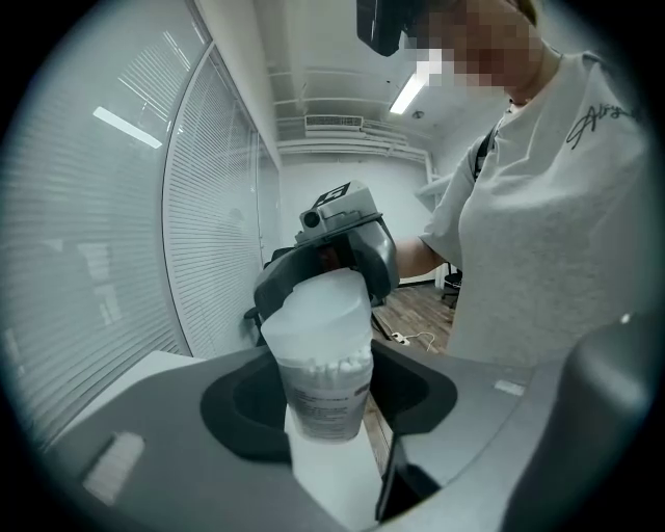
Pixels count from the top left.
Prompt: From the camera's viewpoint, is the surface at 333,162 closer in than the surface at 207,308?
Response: no

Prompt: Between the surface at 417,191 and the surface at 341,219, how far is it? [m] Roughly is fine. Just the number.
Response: 3.5

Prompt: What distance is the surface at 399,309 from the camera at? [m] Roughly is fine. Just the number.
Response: 2.3

